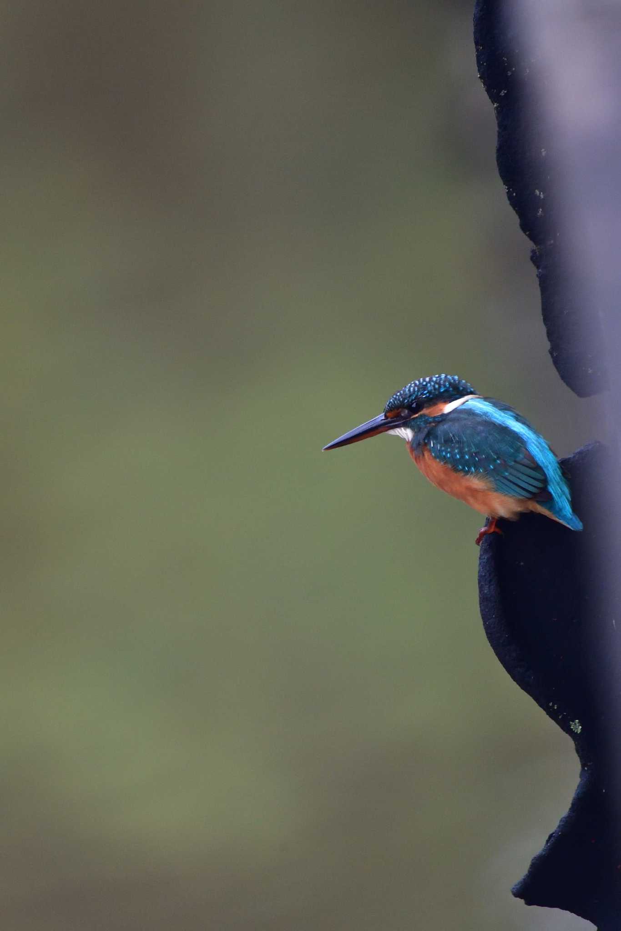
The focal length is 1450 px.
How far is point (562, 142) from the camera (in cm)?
60.6
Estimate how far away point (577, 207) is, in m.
0.602
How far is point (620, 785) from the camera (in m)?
0.619
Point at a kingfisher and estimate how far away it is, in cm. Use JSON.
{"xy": [473, 450], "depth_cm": 66.0}
